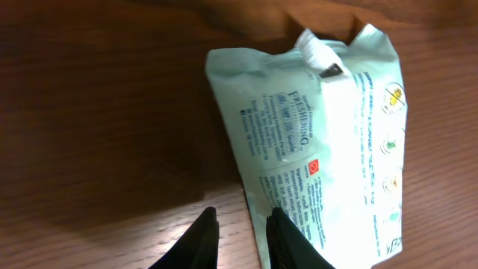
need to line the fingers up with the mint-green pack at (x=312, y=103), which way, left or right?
right
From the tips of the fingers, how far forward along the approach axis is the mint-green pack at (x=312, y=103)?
0.020 metres
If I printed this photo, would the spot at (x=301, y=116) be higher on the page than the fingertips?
yes
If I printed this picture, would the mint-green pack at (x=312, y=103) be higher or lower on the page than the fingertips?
higher
